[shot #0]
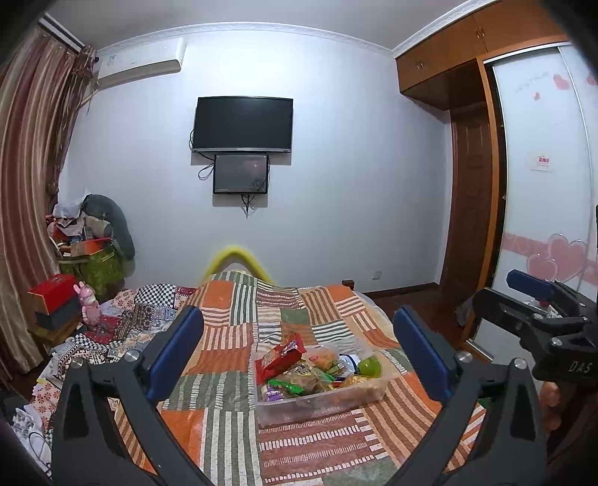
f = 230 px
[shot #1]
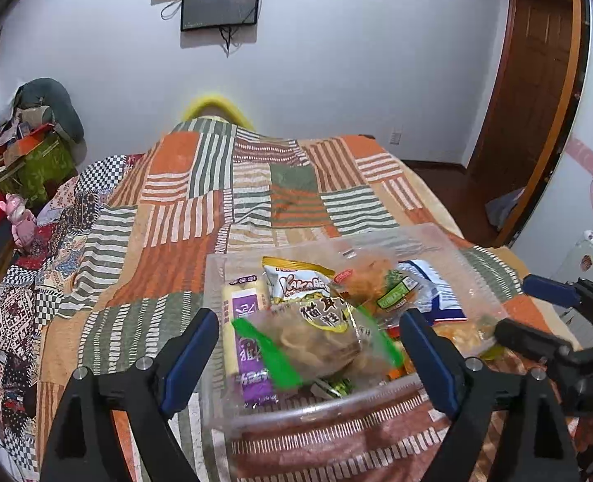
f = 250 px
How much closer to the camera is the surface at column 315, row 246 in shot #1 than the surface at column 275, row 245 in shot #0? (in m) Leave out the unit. 1.54
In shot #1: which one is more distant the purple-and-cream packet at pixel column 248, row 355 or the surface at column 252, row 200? surface at column 252, row 200
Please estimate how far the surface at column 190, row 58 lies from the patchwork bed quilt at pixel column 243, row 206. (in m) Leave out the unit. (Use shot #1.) 1.16
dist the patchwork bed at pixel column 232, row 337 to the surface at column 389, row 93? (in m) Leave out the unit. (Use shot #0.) 2.26
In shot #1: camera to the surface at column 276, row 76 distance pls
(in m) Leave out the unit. 1.22
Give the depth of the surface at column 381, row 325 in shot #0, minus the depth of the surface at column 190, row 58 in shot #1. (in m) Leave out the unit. -0.28
